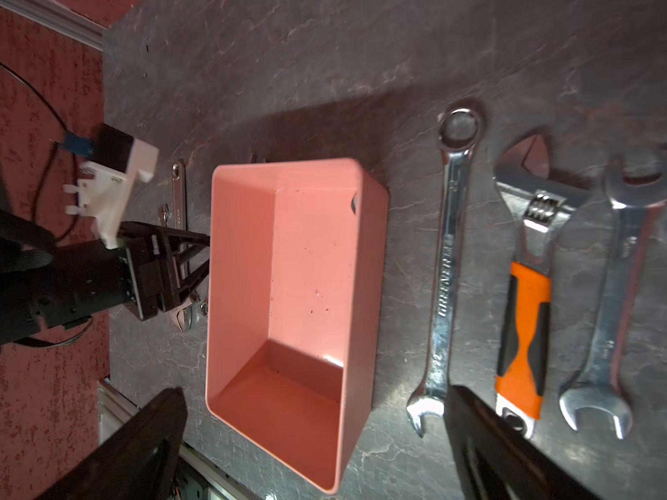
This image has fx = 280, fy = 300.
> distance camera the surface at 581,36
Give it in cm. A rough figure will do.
20 cm
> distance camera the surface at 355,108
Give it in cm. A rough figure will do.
28 cm
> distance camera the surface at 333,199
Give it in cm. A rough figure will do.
30 cm
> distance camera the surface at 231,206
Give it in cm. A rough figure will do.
28 cm
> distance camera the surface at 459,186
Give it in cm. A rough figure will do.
24 cm
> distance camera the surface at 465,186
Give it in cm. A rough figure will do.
24 cm
